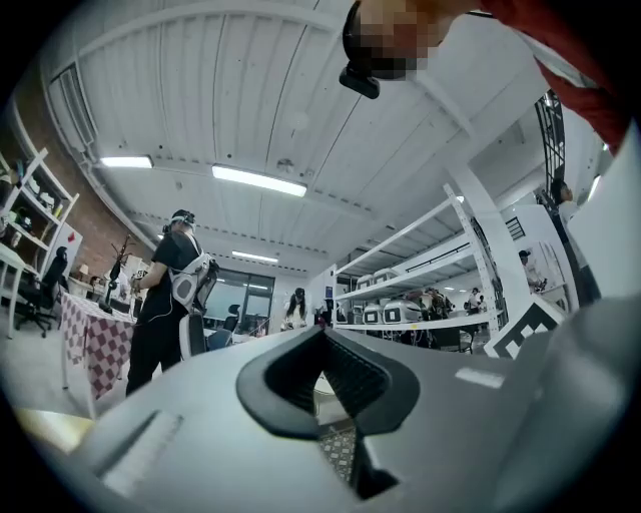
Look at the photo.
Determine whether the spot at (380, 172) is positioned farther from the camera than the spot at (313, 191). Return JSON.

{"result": false}

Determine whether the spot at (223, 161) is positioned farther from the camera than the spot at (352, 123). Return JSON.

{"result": true}

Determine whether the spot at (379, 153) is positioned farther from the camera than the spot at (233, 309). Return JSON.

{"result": false}

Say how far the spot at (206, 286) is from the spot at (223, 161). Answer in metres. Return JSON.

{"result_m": 1.71}

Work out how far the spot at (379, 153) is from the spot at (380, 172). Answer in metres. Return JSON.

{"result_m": 0.30}

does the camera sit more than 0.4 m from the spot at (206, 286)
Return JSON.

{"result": true}

